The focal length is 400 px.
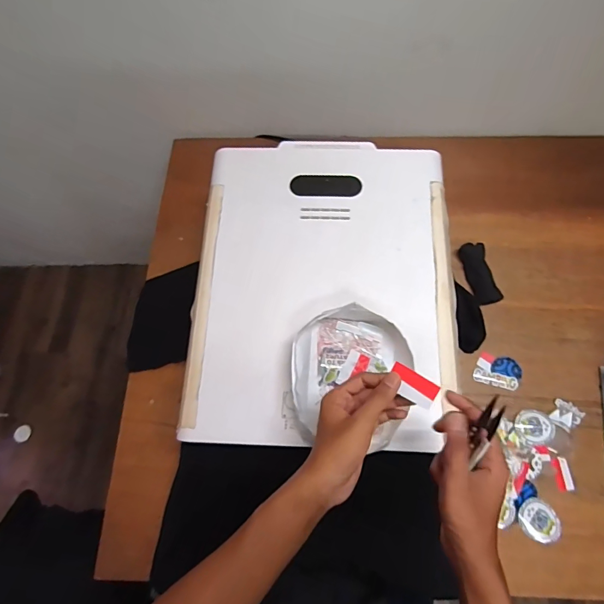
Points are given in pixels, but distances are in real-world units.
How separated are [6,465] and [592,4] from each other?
2168 mm

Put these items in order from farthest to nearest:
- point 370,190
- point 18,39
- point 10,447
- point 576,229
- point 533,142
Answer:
point 10,447
point 18,39
point 533,142
point 576,229
point 370,190

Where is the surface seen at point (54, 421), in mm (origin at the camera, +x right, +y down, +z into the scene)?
(-917, 445, 1483)

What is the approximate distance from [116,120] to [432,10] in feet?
4.057

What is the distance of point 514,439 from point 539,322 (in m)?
0.225

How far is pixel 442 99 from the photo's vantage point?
1.011 metres

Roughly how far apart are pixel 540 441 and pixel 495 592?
16.32 inches

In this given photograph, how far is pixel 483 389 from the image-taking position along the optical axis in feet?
2.360

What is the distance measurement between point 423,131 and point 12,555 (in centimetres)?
137.8

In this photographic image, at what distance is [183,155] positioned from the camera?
0.944 m

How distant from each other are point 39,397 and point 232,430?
134.9 centimetres

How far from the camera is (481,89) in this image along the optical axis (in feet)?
3.260

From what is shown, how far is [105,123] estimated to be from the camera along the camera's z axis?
1552mm

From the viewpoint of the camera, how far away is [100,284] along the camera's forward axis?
1.668 meters

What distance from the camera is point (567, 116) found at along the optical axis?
100.1cm

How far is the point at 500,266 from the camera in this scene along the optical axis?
80.2 centimetres

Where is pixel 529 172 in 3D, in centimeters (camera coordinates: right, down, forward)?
(52.4, -29.8, 92.2)

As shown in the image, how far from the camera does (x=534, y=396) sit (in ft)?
2.359

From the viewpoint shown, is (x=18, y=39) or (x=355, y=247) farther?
(x=18, y=39)

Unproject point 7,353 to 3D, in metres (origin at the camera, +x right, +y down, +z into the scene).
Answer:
(-1.185, 0.208, 1.611)

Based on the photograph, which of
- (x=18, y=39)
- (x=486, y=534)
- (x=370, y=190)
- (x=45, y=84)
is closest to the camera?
(x=486, y=534)

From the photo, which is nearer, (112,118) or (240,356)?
(240,356)

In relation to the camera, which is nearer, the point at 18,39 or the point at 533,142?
the point at 533,142
